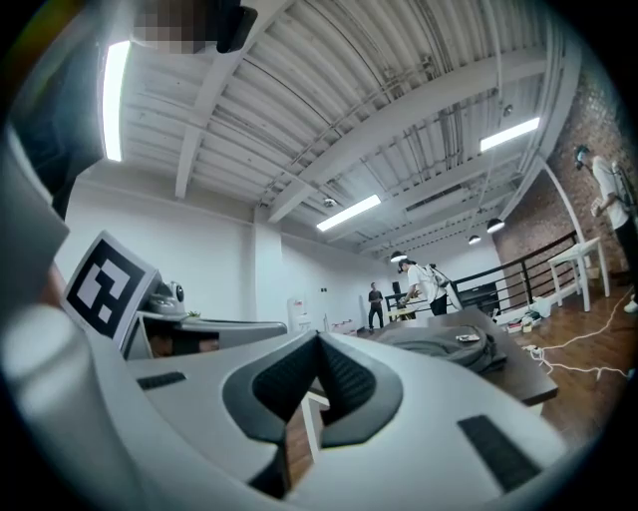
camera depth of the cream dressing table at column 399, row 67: Not in the image.
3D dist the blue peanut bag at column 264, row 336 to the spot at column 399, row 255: Not in frame.
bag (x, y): column 440, row 343
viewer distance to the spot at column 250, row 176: 2.03 m.
